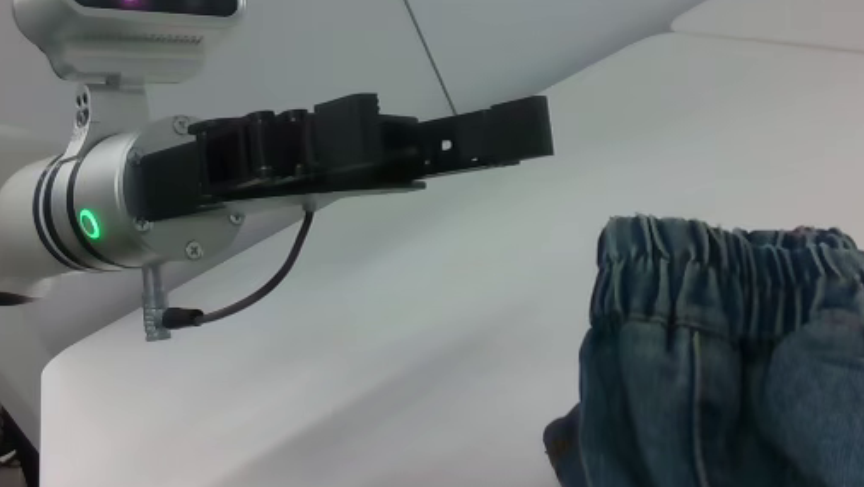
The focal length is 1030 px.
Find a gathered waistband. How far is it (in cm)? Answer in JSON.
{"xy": [740, 284], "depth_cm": 36.1}
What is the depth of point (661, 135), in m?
0.713
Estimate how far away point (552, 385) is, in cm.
50.1
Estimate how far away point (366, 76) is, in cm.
89.1
